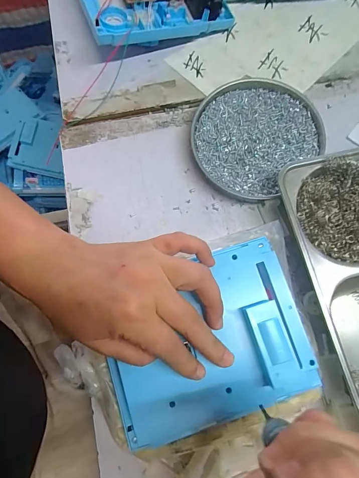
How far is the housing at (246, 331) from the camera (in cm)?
23.9
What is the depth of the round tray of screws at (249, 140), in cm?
32.8
